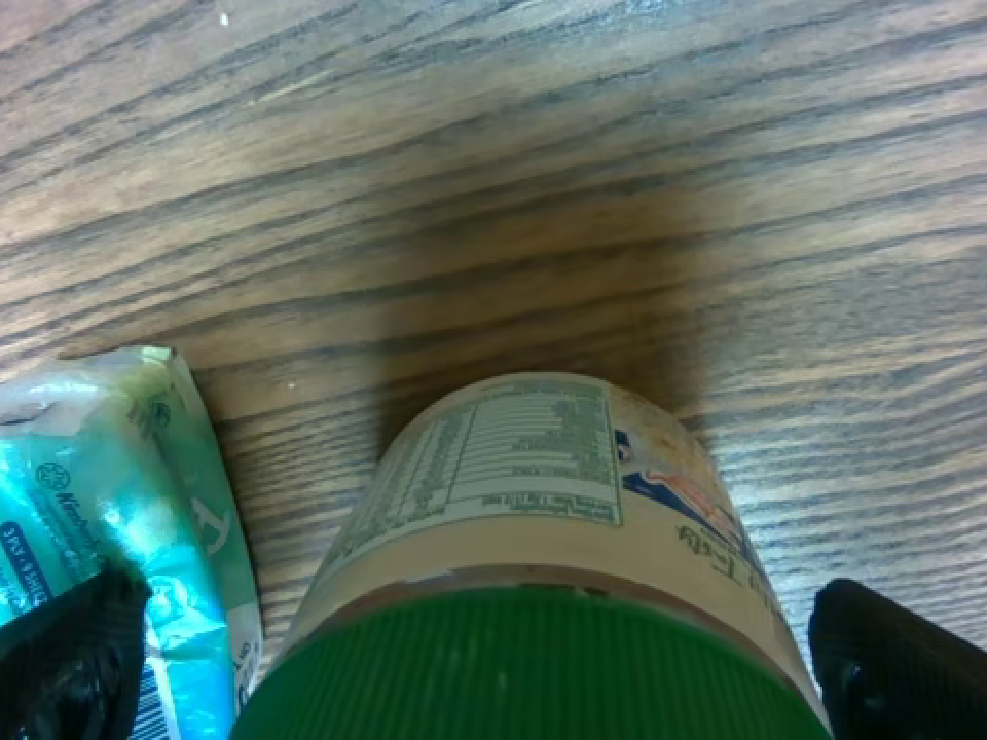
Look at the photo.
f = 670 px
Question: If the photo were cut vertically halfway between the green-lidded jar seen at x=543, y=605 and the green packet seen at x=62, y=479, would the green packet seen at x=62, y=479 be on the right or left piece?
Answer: Left

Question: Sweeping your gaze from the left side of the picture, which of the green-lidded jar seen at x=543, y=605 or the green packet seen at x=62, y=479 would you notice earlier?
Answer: The green packet

